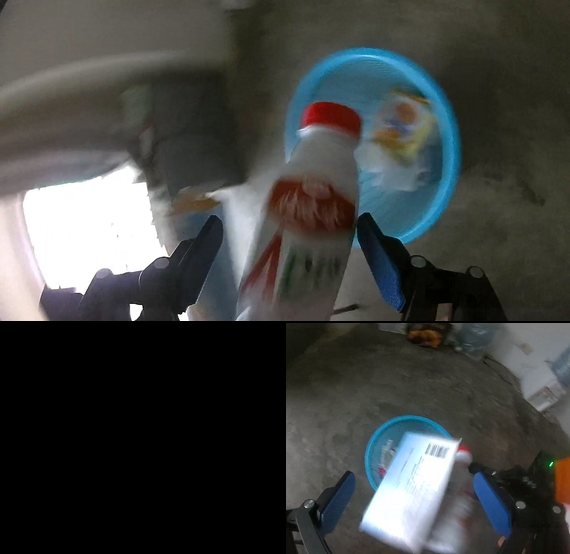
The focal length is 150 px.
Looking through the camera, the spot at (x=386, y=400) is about 25.4 inches away.
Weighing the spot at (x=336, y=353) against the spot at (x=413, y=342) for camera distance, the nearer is the spot at (x=336, y=353).
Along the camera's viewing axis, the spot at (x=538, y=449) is 37.5 inches out.
